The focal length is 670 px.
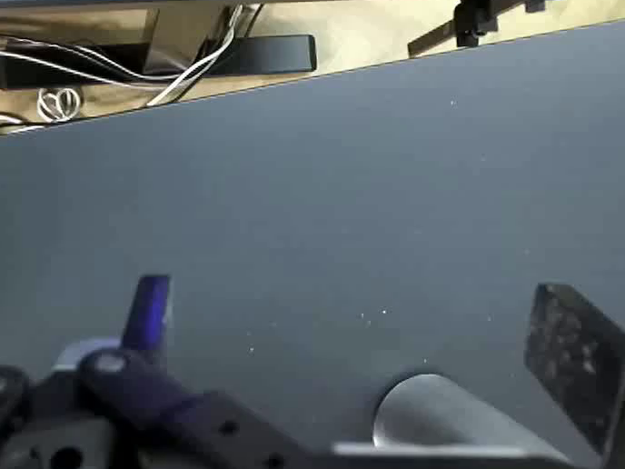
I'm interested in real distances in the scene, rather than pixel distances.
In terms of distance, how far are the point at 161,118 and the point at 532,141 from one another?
1.107 ft

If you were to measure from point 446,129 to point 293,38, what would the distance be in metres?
0.767

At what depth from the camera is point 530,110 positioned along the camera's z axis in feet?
2.077

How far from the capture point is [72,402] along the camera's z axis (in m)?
0.108

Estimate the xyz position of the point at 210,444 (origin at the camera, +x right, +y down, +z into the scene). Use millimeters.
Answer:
(-14, 28, 87)

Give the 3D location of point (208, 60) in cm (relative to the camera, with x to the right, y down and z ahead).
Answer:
(-18.8, -31.3, 118.2)

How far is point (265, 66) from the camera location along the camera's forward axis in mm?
1286

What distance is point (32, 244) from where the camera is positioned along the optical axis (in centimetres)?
51.0

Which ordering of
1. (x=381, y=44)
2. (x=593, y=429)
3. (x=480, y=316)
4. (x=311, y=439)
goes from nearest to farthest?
1. (x=593, y=429)
2. (x=311, y=439)
3. (x=480, y=316)
4. (x=381, y=44)

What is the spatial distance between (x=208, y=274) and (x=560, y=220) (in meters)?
0.332

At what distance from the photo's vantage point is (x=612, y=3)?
5.461 feet

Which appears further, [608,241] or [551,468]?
[608,241]

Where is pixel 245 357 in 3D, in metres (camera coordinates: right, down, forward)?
(-0.058, 0.106, 0.569)

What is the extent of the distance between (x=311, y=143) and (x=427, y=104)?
112 millimetres

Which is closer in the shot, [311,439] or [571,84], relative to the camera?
[311,439]

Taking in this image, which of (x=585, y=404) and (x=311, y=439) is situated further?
(x=311, y=439)

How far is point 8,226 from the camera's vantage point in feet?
1.653

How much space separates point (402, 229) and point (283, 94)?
0.521 feet

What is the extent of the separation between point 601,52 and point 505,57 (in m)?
0.097

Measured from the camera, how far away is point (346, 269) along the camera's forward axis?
1.939 feet

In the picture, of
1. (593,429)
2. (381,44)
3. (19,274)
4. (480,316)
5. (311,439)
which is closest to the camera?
(593,429)

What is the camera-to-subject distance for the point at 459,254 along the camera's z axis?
0.622 meters

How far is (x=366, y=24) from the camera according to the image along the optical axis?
142.3cm
